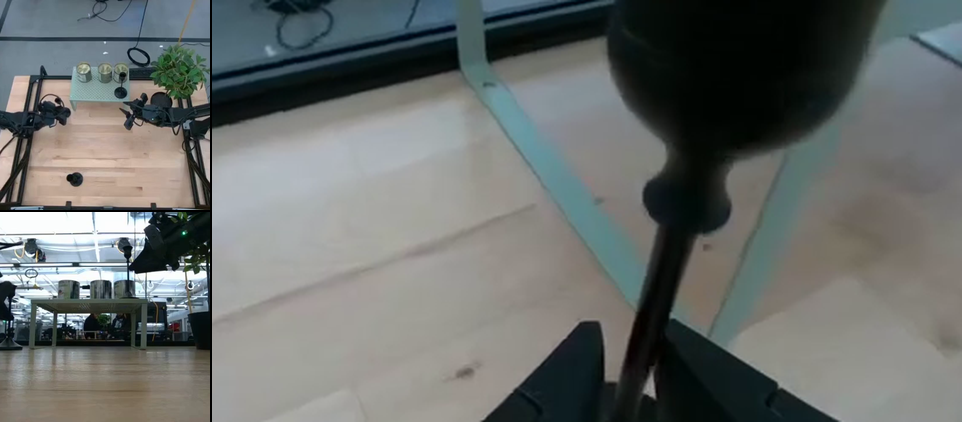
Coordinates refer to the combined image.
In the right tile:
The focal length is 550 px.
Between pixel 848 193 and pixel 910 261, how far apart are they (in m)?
0.04

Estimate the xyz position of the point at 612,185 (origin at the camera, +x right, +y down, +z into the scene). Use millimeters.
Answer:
(12, -12, 263)

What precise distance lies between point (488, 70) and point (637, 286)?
166mm

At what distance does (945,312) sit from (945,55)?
0.24 meters

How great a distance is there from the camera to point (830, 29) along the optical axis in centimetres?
6.1

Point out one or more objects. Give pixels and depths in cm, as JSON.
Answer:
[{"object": "cup", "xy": [754, 51], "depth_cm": 6.1}]

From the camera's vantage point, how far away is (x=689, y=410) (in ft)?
0.26

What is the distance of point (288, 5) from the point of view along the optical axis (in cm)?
209.3

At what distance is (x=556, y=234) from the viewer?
237mm

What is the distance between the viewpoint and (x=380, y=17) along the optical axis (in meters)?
2.10

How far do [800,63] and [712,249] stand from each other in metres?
0.18

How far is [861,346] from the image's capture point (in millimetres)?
212

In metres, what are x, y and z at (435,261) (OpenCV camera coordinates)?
(-0.062, 0.021, 0.220)

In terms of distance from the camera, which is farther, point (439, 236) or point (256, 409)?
point (439, 236)

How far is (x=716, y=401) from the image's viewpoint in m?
0.07

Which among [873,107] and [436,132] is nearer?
[436,132]

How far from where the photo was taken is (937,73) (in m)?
0.37

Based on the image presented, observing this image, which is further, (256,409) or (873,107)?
(873,107)
